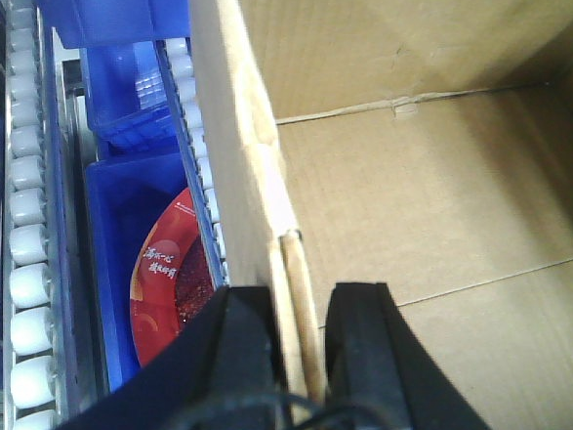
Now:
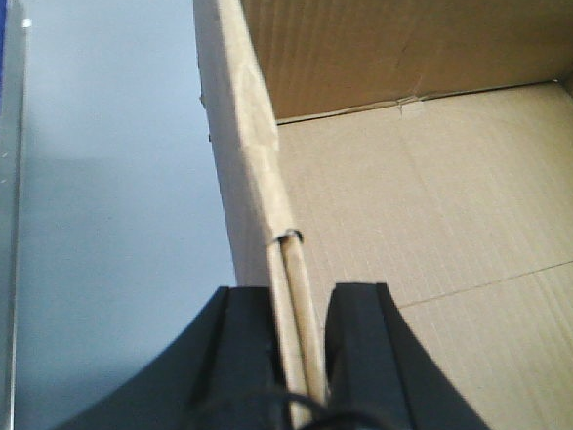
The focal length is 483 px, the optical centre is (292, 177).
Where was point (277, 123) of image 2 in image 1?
[276, 123]
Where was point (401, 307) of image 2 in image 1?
[399, 306]
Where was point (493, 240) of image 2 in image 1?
[489, 240]
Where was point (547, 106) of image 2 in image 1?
[541, 106]
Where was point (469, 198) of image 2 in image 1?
[465, 198]
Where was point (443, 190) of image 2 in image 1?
[440, 190]
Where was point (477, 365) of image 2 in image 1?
[475, 364]
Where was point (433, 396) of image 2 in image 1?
on the gripper
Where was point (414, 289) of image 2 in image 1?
[412, 289]
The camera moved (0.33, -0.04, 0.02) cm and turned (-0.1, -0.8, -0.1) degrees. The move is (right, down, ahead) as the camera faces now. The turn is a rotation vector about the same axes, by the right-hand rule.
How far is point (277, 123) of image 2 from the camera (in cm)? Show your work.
In image 1: (276, 123)
Lens distortion: small
Corrected for the turn = (276, 123) rotated by (0.1, 0.8, 0.1) degrees = (283, 122)
Parallax in x = 283 - 277 = 6 px, too small to triangulate
Depth ≈ 35.0 cm
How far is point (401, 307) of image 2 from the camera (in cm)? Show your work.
In image 1: (399, 306)
Lens distortion: small
Corrected for the turn = (399, 306) rotated by (0.1, 0.8, 0.1) degrees = (406, 306)
Parallax in x = 406 - 401 = 5 px, too small to triangulate
Depth ≈ 29.6 cm
